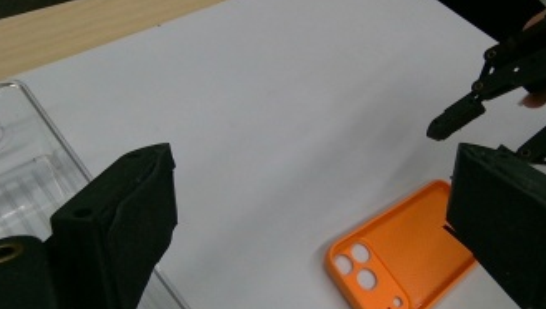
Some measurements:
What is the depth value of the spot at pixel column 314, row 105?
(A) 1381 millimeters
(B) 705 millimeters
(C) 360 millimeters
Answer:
C
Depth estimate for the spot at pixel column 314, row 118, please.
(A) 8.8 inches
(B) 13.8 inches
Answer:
B
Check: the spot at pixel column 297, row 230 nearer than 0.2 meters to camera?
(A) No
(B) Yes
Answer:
A
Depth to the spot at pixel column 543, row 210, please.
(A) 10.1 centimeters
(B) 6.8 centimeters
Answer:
B
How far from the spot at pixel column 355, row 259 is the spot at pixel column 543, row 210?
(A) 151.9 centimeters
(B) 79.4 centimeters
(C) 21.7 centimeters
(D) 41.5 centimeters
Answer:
C
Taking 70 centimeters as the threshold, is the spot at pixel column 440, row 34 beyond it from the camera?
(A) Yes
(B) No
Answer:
B
